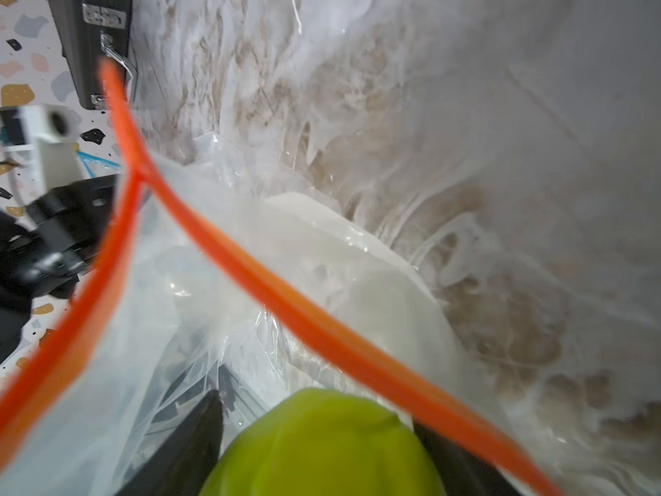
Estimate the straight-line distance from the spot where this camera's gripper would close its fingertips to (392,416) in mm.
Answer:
24

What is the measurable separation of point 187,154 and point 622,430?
36.9cm

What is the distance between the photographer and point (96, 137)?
608 millimetres

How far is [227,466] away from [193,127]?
0.944 ft

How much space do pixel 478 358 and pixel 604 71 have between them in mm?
92

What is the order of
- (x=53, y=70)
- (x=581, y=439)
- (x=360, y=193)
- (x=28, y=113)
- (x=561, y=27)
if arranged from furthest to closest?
(x=53, y=70), (x=28, y=113), (x=360, y=193), (x=581, y=439), (x=561, y=27)

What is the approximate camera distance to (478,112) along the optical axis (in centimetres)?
9.2

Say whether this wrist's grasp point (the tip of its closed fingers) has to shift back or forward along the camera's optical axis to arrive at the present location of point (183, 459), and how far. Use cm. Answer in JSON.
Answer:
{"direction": "back", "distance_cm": 2.9}

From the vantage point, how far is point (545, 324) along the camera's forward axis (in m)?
0.094

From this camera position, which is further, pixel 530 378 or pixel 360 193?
pixel 360 193

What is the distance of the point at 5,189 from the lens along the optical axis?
0.526 m

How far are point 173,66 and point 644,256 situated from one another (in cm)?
35.9

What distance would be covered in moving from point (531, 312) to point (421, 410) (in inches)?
1.87

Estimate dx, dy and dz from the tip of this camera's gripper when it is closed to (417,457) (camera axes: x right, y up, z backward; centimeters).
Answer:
(2.7, -0.3, 1.9)

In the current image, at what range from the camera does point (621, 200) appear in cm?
7.4

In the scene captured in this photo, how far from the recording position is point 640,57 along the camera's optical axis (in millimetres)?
66

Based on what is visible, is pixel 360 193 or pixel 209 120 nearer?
pixel 360 193

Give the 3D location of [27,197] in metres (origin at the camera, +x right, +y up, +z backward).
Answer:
(-0.629, 0.098, -0.547)

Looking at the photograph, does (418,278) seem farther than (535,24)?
Yes

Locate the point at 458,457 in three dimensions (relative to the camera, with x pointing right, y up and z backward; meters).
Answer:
(0.030, -0.046, -0.068)

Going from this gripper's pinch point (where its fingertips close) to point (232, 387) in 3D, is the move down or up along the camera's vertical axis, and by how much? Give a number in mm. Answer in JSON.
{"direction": "down", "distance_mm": 153}

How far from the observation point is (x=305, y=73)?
0.144 m

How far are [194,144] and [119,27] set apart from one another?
209 mm

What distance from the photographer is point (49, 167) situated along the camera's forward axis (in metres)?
0.231

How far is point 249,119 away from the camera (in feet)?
0.639

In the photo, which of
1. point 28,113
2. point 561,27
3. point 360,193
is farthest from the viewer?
point 28,113

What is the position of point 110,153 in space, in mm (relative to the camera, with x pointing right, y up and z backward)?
(-518, 208, -627)
